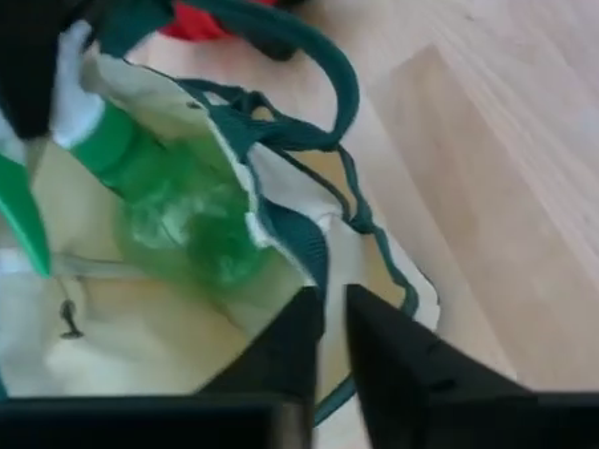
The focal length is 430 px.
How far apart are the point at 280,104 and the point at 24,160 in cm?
18.8

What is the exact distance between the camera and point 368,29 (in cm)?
29.1

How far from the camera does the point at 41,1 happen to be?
150 millimetres

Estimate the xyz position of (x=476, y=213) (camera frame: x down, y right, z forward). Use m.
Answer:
(-0.006, 0.092, 0.228)

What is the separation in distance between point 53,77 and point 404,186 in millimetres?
183

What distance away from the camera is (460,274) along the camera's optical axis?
0.740ft

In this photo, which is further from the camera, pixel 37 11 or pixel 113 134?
pixel 113 134

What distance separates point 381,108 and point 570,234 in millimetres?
128

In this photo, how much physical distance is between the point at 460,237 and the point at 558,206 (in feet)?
0.155

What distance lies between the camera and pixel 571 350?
19.2 cm

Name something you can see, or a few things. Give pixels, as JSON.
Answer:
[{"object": "green spray bottle", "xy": [170, 201]}]

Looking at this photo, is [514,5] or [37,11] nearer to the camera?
[37,11]

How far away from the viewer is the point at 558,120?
8.51 inches

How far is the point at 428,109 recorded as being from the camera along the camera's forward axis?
255mm

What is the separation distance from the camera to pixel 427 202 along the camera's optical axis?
0.244 meters

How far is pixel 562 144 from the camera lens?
213mm

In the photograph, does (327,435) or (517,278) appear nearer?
(517,278)

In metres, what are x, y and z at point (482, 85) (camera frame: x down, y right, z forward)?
(-0.077, 0.102, 0.241)
